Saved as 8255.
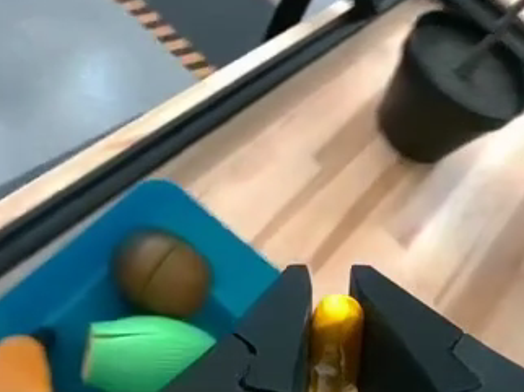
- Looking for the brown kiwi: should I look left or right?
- left
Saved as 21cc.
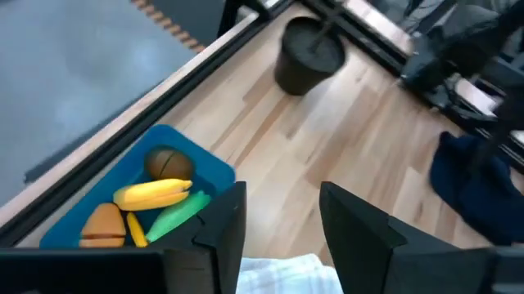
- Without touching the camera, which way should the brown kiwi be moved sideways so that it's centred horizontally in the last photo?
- right
